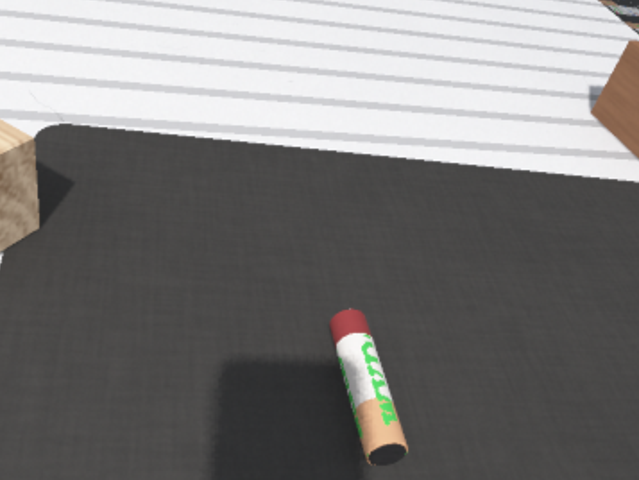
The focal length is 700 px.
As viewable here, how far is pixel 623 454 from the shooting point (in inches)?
7.52

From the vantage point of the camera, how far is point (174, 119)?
27.2cm

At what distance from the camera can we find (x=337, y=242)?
23.4 centimetres

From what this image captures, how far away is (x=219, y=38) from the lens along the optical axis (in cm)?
33.4

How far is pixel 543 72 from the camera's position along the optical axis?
1.268 feet

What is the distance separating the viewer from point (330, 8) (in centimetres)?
39.2

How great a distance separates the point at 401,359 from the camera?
0.656ft

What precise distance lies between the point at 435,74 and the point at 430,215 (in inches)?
4.84

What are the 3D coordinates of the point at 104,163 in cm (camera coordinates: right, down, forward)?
(-7.4, -2.6, 24.0)

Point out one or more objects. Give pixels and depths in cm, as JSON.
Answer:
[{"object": "battery", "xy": [367, 389], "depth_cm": 17.5}]

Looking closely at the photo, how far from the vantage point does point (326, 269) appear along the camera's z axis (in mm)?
223

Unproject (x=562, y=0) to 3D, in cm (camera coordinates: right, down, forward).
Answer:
(16.5, -16.2, 49.0)
